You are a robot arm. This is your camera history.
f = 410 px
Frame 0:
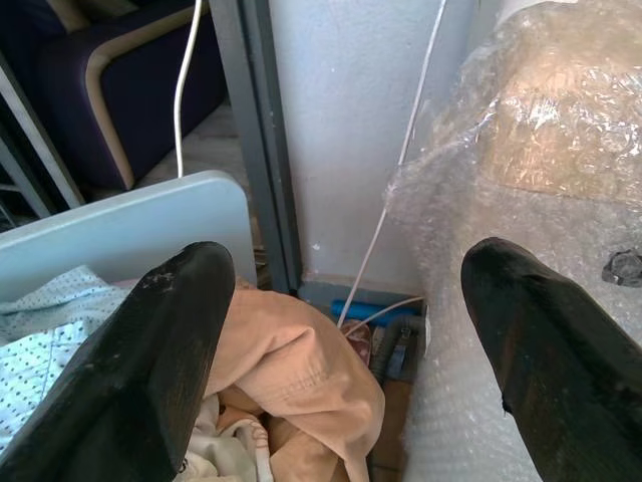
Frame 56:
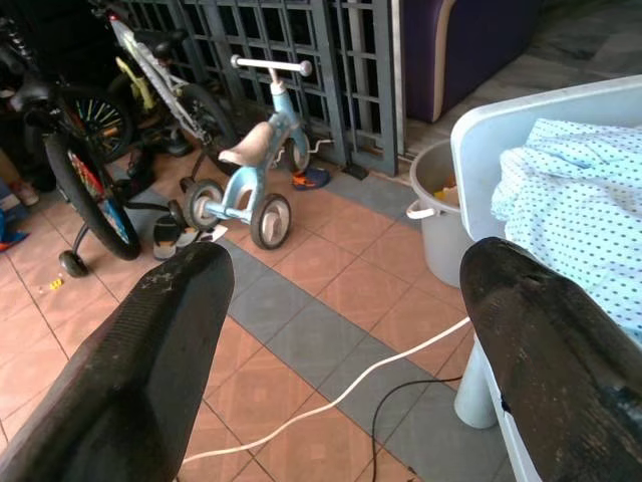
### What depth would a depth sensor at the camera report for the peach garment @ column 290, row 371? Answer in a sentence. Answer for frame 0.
The photo places the peach garment @ column 290, row 371 at a depth of 9.8 inches.

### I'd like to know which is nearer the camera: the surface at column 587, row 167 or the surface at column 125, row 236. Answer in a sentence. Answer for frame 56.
Depth-wise, of the surface at column 587, row 167 and the surface at column 125, row 236, the nearer is the surface at column 587, row 167.

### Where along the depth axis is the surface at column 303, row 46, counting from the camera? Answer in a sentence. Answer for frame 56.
As far as I can tell, the surface at column 303, row 46 is 50.9 inches from the camera.

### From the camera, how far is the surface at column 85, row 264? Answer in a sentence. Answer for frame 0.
The distance from the camera to the surface at column 85, row 264 comes out to 15.3 inches.

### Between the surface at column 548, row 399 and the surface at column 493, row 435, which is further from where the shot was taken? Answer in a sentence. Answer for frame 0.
Measured from the camera, the farther of the surface at column 493, row 435 and the surface at column 548, row 399 is the surface at column 493, row 435.

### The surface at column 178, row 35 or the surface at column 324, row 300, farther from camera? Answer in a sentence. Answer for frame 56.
From the camera's viewpoint, the farther of the surface at column 178, row 35 and the surface at column 324, row 300 is the surface at column 178, row 35.

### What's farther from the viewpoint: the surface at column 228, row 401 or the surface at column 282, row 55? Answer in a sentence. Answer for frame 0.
Comparing the surface at column 228, row 401 with the surface at column 282, row 55, the object at greater depth is the surface at column 282, row 55.

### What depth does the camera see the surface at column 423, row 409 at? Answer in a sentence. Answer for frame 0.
Relative to the camera, the surface at column 423, row 409 sits at a depth of 11.8 inches.

